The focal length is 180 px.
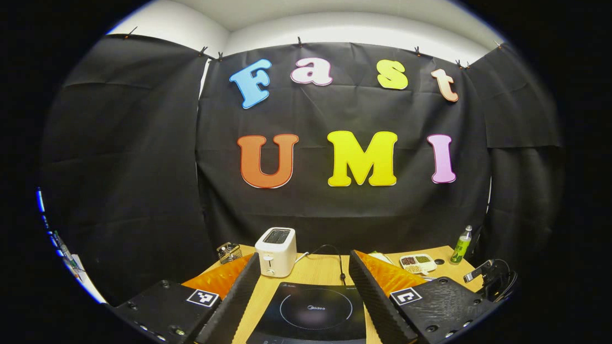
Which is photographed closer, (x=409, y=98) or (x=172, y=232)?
(x=172, y=232)

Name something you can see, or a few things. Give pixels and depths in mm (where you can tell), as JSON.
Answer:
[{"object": "white toaster", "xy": [276, 251], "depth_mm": 523}, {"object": "phone mount", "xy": [489, 276]}, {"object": "small wire rack", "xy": [229, 252]}, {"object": "cooktop", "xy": [312, 319]}]

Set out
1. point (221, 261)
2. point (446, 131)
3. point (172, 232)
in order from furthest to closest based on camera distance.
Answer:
1. point (446, 131)
2. point (172, 232)
3. point (221, 261)

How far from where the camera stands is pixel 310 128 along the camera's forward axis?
32.82 inches

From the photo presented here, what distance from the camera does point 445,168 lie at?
2.316 feet

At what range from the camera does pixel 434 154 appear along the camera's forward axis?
72.4 centimetres

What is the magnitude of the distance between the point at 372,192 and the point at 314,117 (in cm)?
49.9

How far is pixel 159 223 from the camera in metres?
0.579

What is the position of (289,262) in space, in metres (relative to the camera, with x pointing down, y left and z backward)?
(0.381, 0.060, -0.574)

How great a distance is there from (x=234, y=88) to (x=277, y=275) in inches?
42.53

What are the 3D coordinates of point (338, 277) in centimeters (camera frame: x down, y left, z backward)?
(44.7, -12.1, -54.8)

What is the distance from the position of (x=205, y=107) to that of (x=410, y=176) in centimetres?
120.7

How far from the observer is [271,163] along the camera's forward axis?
83.9 cm

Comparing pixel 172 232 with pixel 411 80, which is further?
pixel 411 80

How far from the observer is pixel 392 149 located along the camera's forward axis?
786mm

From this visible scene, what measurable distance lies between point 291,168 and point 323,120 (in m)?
0.307

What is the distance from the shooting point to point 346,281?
0.517m

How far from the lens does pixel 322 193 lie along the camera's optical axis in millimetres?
816
